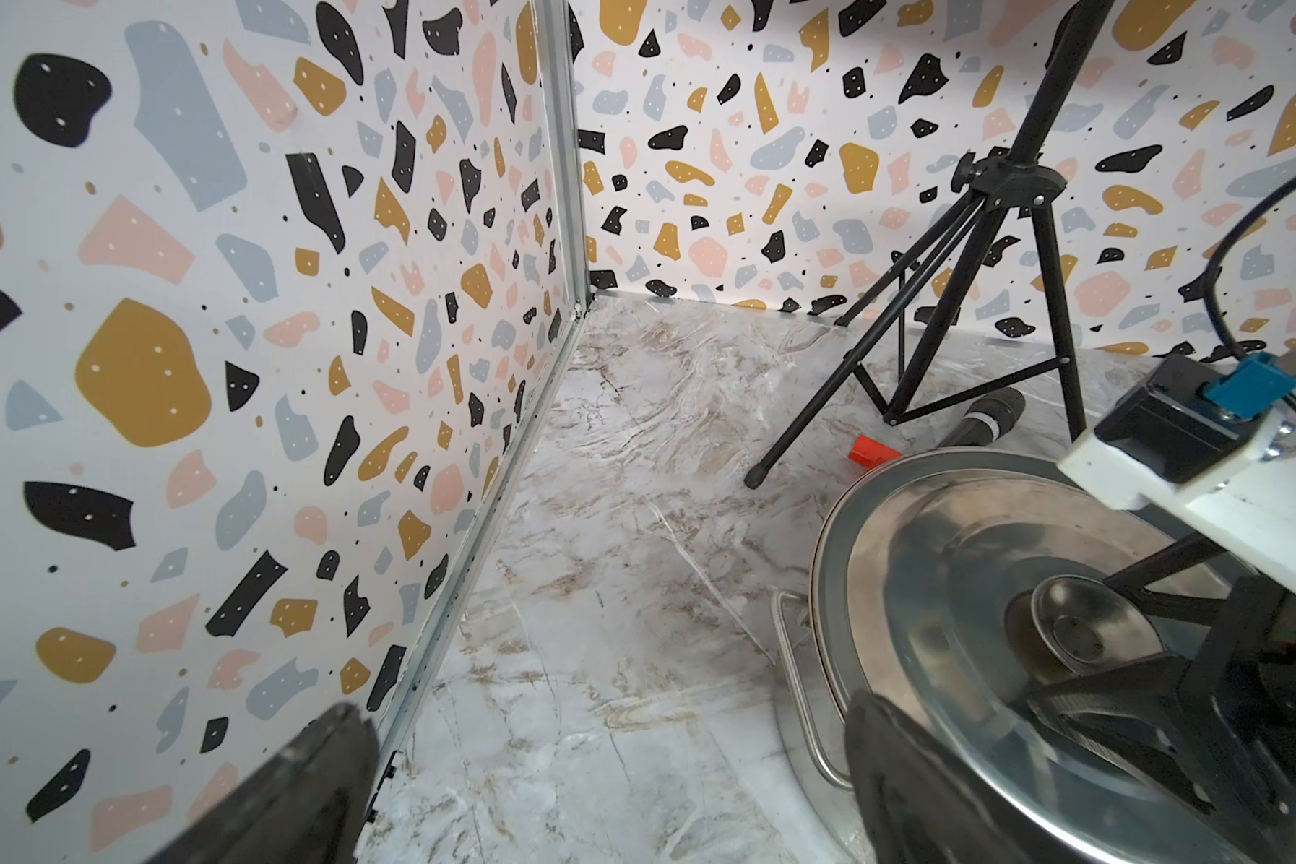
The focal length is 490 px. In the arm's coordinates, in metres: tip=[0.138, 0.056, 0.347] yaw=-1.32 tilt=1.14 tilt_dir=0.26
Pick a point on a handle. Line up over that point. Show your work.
Handle: at (832, 775)
Going straight down, the gripper lands at: (623, 826)
Error right in the image ≈ 0.104 m
Error up in the image ≈ 0.010 m
Image right, in the arm's axes = (cos(yaw), sin(yaw)) = (cos(-1.32), sin(-1.32)) = (0.248, -0.969)
Image up, in the arm's axes = (-sin(yaw), cos(yaw)) = (0.969, 0.248)
Move = error right × image right + error up × image up = 0.104 × (0.248, -0.969) + 0.010 × (0.969, 0.248) = (0.035, -0.098) m
Goal = tip + move = (0.138, 0.056) + (0.035, -0.098) = (0.173, -0.042) m
Distance to move = √(0.035² + (-0.098)²) = 0.104 m
Lined up before the move (within 0.02 m)? 0.104 ≥ 0.02, so no
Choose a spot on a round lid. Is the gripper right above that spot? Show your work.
Round lid: at (958, 525)
Going straight down, the gripper lands at: (623, 826)
Error right in the image ≈ 0.203 m
Error up in the image ≈ 0.125 m
Image right, in the arm's axes = (cos(yaw), sin(yaw)) = (cos(-1.32), sin(-1.32)) = (0.248, -0.969)
Image up, in the arm's axes = (-sin(yaw), cos(yaw)) = (0.969, 0.248)
Move = error right × image right + error up × image up = 0.203 × (0.248, -0.969) + 0.125 × (0.969, 0.248) = (0.171, -0.166) m
Goal = tip + move = (0.138, 0.056) + (0.171, -0.166) = (0.309, -0.110) m
Distance to move = √(0.171² + (-0.166)²) = 0.238 m
Lined up (within 0.02 m)? 0.238 ≥ 0.02, so no
